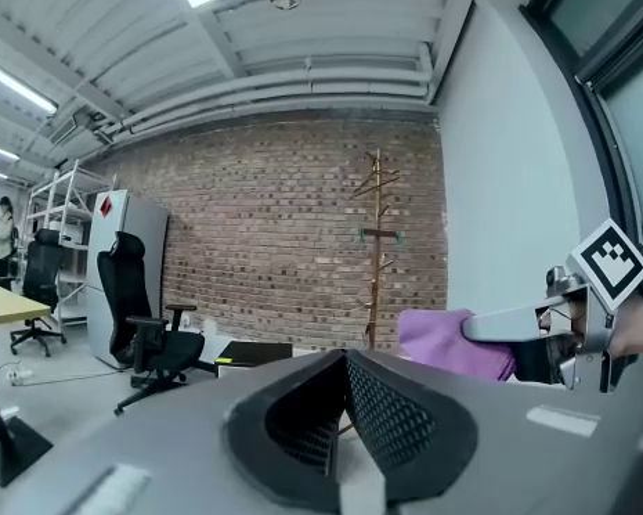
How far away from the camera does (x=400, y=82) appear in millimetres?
1341

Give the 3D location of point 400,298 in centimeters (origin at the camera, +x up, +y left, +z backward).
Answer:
(-31.8, -60.0, -152.6)

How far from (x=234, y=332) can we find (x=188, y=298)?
566mm

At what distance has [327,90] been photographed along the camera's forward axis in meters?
1.455

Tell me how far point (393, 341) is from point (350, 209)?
109.1 cm

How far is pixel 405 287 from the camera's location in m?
1.524

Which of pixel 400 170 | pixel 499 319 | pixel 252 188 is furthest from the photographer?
pixel 252 188

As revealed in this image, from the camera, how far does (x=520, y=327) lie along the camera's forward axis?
0.133 meters

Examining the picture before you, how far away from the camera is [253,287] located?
172.1 cm

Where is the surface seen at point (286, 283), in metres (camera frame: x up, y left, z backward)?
(-0.205, 0.278, -1.677)

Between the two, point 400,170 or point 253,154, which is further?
point 253,154

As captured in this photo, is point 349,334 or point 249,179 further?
point 249,179

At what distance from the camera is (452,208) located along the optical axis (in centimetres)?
140.7

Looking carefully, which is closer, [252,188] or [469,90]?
[469,90]

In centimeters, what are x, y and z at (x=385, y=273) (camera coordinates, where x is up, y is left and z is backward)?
(-12.4, -48.5, -155.7)

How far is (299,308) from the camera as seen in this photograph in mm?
1649

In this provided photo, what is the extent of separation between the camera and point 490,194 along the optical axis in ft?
3.093

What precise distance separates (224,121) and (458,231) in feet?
8.036

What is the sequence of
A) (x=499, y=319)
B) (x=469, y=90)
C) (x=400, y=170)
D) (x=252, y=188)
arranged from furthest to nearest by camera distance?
(x=252, y=188) → (x=400, y=170) → (x=469, y=90) → (x=499, y=319)

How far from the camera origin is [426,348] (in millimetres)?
192

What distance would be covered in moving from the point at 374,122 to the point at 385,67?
1.871 feet

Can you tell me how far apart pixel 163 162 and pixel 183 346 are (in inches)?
79.70

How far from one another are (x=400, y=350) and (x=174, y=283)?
2.122 meters
